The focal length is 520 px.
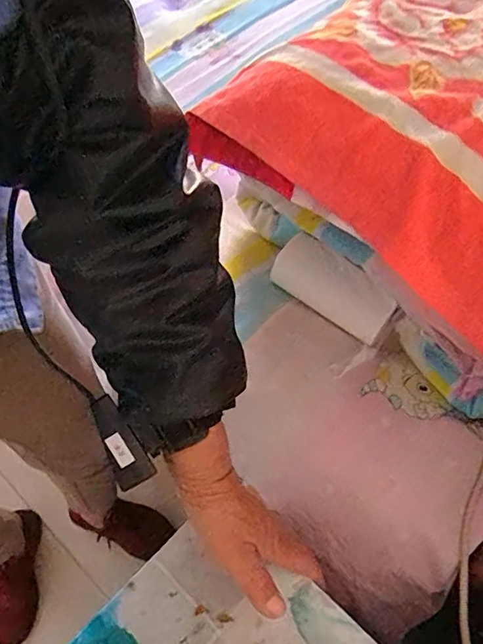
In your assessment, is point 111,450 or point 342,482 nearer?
point 111,450

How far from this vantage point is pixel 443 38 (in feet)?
1.520

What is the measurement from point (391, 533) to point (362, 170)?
364mm

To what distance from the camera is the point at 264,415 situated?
1.958ft

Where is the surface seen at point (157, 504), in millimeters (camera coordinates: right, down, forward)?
(-177, 383, 1085)

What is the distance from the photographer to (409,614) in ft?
1.804

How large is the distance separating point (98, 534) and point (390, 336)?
2.503ft

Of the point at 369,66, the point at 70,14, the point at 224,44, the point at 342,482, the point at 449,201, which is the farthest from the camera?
the point at 224,44

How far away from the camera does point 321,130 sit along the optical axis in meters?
0.424

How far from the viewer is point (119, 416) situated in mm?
377

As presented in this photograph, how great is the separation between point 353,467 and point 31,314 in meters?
0.372

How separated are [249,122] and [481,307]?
0.243 meters

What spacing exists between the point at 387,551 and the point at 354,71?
1.509 ft

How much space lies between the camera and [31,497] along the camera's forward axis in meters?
1.112

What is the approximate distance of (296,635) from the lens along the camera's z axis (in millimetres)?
395

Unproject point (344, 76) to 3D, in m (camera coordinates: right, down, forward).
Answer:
(0.086, -0.205, 0.431)

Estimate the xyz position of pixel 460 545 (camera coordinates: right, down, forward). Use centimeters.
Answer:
(22.1, 22.5, 52.1)

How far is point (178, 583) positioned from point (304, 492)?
189 millimetres

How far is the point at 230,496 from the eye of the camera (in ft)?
1.240

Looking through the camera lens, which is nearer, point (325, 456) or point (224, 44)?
point (325, 456)

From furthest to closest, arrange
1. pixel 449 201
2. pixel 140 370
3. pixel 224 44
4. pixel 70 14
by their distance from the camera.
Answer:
pixel 224 44 → pixel 449 201 → pixel 140 370 → pixel 70 14

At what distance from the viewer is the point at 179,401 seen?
0.343 m

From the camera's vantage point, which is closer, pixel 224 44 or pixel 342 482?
pixel 342 482
